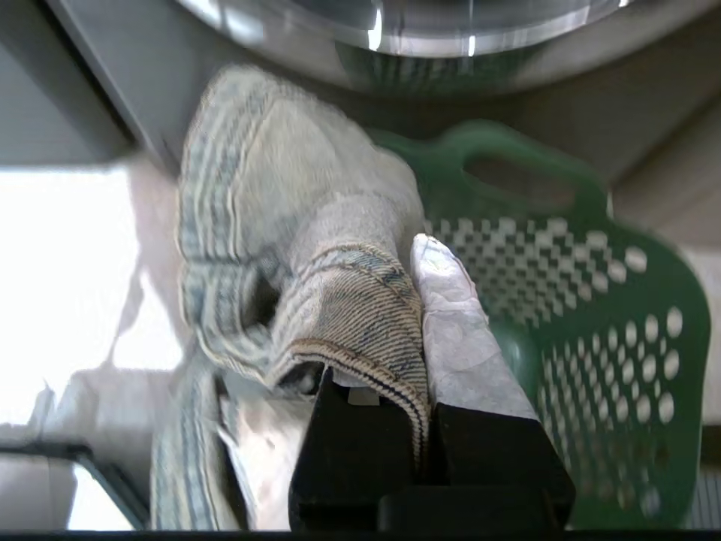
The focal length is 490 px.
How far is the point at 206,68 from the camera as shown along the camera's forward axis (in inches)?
18.36

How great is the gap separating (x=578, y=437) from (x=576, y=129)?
0.33 meters

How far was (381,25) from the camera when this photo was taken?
39.8cm

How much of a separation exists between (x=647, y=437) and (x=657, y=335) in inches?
3.70

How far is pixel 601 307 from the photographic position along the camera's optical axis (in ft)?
1.70

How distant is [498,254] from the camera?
20.95 inches

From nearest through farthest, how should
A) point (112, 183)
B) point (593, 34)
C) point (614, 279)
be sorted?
point (593, 34) < point (614, 279) < point (112, 183)

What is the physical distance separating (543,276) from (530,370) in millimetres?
182

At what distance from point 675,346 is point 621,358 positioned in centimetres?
7.5

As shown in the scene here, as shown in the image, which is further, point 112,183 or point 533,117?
point 112,183

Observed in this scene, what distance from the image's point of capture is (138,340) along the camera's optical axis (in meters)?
0.66

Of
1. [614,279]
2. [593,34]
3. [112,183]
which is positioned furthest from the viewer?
[112,183]

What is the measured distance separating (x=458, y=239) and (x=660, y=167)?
11.37 inches

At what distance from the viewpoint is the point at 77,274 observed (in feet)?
2.25

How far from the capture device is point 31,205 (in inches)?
28.24

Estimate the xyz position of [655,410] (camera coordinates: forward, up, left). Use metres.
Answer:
(0.420, -0.121, -0.255)

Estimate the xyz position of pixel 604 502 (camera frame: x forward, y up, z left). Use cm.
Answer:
(43.6, -20.8, -21.9)

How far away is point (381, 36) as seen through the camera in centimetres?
40.1

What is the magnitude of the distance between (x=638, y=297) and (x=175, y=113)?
0.52m

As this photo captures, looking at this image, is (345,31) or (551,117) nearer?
(345,31)

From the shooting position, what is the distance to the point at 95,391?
636mm

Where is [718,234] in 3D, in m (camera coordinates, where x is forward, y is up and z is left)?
(0.687, 0.051, -0.507)
